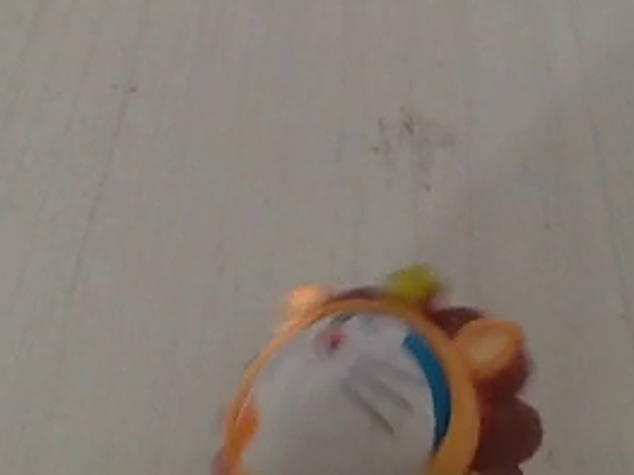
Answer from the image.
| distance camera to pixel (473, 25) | 0.173 metres. |
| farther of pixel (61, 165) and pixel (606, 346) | Pixel (61, 165). |
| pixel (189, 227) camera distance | 0.143 metres. |
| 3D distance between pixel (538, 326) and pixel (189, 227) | 0.053 metres. |
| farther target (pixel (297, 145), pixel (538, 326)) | Pixel (297, 145). |
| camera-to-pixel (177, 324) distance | 0.133 metres. |
